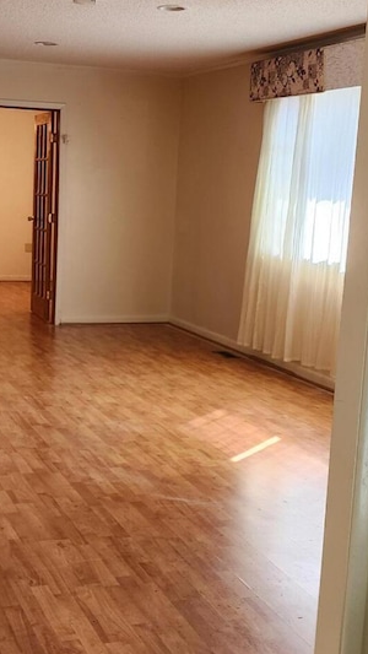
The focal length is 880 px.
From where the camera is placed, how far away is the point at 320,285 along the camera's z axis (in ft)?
21.6

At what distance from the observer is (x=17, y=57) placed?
7.84 meters

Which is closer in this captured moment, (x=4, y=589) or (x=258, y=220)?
(x=4, y=589)

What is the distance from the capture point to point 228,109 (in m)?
7.92

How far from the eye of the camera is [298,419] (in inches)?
230

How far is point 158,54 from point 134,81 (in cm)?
125

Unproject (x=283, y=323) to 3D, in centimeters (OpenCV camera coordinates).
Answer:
(78, -3, 706)

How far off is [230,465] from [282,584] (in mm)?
1397

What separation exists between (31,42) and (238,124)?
1931 millimetres

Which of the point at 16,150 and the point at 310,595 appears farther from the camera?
the point at 16,150

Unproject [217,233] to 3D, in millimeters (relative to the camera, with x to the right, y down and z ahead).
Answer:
(300, -853, 8190)

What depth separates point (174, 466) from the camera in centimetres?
463

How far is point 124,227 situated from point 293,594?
595 centimetres

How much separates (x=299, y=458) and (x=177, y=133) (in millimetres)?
4802

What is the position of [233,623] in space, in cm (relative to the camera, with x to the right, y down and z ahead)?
(17, 101, 303)

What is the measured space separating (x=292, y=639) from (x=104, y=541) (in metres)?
0.94

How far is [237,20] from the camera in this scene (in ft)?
18.9

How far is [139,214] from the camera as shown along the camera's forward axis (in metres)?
8.87

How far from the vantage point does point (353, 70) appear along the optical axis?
5.97 meters

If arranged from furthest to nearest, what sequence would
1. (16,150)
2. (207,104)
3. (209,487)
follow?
(16,150) → (207,104) → (209,487)

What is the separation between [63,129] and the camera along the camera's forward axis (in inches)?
329

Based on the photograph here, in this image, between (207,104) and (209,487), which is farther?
(207,104)

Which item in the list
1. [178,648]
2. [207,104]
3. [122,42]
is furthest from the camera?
[207,104]
